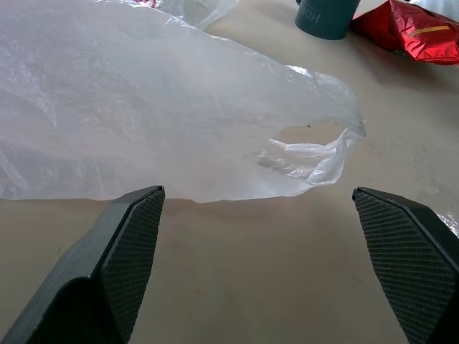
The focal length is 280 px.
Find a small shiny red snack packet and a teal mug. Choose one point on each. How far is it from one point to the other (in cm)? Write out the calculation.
Small shiny red snack packet: pixel (399, 25), depth ~ 31.8 cm
Teal mug: pixel (319, 18), depth ~ 34.5 cm
Difference in the image plane ~ 8.5 cm
Depth difference = 34.5 - 31.8 = 2.7 cm
Straight-line distance = sqrt(difference in the image plane**2 + depth difference**2) = sqrt(8.5**2 + 2.7**2) = 8.9 cm
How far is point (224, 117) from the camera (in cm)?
10.7
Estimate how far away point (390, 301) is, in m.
0.08
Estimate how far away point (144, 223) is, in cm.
8.3
